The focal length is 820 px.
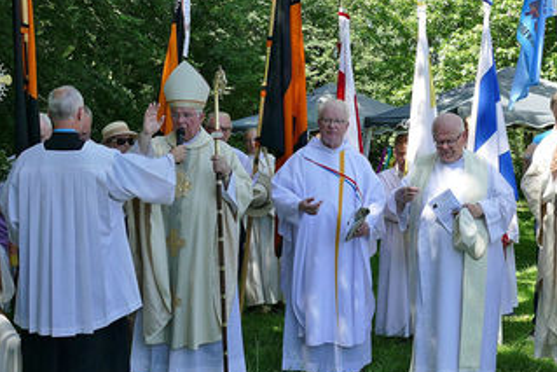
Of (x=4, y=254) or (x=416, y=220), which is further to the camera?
(x=416, y=220)

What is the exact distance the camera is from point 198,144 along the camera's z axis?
599cm

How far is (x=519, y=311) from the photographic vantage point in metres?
9.27

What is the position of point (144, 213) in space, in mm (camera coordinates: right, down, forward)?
(-943, 193, 5827)

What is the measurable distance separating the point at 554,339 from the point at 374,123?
28.3 feet

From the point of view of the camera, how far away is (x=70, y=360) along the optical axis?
5.05 m

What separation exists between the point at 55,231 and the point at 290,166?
82.1 inches

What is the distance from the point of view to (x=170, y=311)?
5.86 metres

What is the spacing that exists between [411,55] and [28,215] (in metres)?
18.0

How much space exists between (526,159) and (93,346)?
6.06m

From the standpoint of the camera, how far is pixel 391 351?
7396mm

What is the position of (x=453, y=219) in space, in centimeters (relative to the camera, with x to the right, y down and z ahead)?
(127, 24, 591)

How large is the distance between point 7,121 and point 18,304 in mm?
8496

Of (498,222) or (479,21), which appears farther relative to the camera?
(479,21)

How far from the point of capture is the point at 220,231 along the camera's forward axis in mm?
5929

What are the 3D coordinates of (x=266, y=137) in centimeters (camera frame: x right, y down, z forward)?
(-10, -42, 705)

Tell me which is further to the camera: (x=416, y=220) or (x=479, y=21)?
(x=479, y=21)

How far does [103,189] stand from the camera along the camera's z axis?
4977 millimetres

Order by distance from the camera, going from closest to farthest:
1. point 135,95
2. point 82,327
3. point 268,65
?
1. point 82,327
2. point 268,65
3. point 135,95

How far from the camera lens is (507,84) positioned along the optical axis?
1260 cm

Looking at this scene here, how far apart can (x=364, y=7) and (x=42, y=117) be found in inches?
779

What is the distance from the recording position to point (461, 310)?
5846mm

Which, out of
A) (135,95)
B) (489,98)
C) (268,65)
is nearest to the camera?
(268,65)
